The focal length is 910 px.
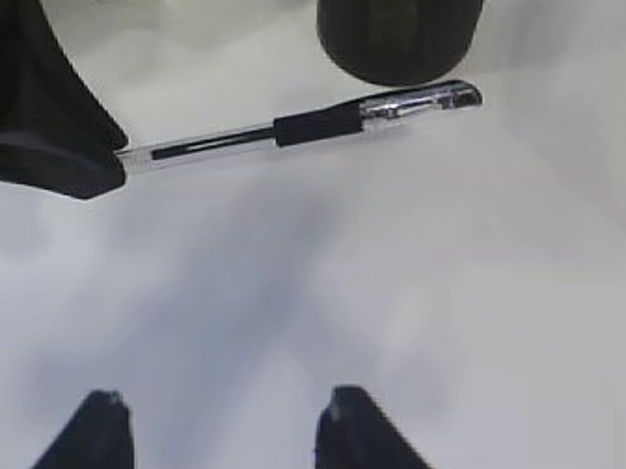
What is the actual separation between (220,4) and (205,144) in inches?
3.46

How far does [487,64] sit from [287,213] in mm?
130

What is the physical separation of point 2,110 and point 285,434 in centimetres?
19.1

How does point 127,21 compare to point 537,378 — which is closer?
point 537,378

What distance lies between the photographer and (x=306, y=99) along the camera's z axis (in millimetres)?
454

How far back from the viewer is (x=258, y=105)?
45.1 cm

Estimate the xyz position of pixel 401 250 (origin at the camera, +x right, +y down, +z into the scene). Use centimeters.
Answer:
(4.0, 0.7, 41.8)

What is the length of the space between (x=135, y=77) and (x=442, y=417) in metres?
0.223

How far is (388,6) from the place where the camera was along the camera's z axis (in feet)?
1.339

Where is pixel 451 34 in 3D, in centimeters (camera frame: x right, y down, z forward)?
(6.4, -9.3, 43.4)

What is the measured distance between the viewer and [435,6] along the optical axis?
0.408 metres

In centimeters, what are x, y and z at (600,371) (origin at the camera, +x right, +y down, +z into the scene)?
(11.9, 5.7, 39.5)

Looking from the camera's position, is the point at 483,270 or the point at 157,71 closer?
the point at 483,270

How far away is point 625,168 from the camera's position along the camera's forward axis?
0.440 m

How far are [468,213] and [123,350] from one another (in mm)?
168

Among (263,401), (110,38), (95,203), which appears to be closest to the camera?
(263,401)

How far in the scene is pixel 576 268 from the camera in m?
0.416

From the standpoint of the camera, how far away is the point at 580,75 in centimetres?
46.4

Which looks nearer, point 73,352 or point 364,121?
point 73,352

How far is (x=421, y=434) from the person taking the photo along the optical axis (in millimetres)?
380

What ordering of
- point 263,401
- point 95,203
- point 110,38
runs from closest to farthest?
point 263,401 < point 95,203 < point 110,38

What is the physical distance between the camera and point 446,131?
17.61 inches

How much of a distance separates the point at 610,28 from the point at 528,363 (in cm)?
18.7
